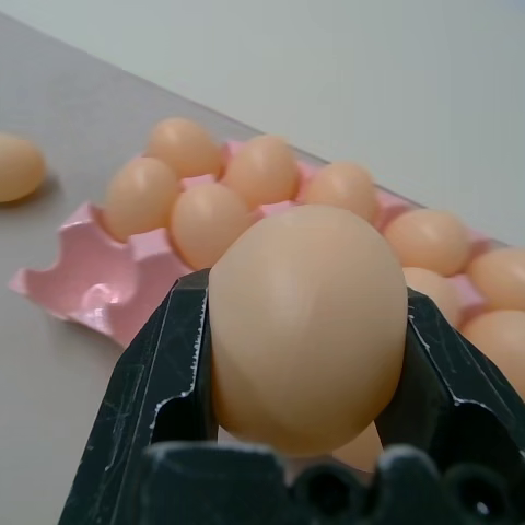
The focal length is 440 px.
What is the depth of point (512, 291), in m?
0.20
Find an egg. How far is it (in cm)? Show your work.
Pixel: (310, 303)
Endpoints: (210, 330), (405, 330)
Size in the image = 405 - 210 = 195 px
Physical size: about 3.2 cm
Distance = focal length * physical size / size in the image = 440 * 3.2 / 195 = 7.2 cm
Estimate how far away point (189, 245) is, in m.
0.20
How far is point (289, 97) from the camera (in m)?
0.35
